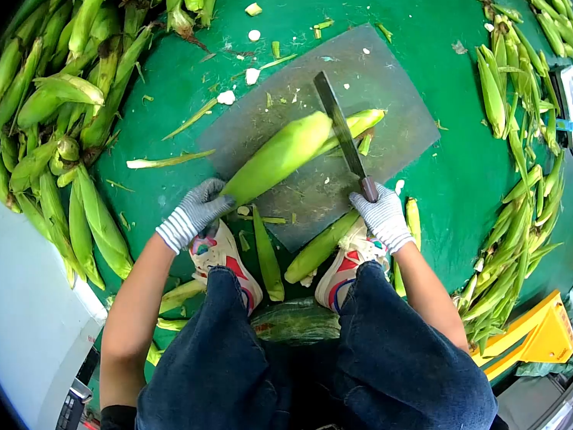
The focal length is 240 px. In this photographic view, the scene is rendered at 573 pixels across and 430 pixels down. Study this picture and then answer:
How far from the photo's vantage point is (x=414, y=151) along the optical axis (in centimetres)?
45.4

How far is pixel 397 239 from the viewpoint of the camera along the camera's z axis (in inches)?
13.72

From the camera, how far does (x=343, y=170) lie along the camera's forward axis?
1.478 feet

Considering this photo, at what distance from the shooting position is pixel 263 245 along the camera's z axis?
1.588ft

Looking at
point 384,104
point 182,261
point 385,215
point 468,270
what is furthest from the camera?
point 468,270

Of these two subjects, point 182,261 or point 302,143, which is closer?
point 302,143

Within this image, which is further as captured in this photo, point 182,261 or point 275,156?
point 182,261

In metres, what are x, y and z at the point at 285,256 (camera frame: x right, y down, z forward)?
(-0.004, 0.090, 0.516)

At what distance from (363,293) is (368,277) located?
2.6cm

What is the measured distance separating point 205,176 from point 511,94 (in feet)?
2.80

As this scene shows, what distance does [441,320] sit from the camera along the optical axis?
0.26m

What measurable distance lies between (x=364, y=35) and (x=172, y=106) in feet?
1.37

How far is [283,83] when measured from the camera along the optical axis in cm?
39.2

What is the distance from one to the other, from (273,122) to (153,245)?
0.29m

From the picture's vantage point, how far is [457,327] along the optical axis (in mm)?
251

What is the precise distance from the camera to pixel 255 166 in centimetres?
36.8

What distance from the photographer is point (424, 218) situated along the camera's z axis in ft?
1.71

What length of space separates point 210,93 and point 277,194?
0.795 ft

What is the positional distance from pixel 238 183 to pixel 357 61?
1.075 feet

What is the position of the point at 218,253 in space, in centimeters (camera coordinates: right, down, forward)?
(-13.4, 7.3, 44.6)

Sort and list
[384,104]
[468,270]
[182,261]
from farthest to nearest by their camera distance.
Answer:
1. [468,270]
2. [182,261]
3. [384,104]

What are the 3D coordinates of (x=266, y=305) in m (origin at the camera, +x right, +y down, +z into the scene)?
(-0.054, 0.223, 0.561)

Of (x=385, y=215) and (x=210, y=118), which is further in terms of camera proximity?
(x=210, y=118)
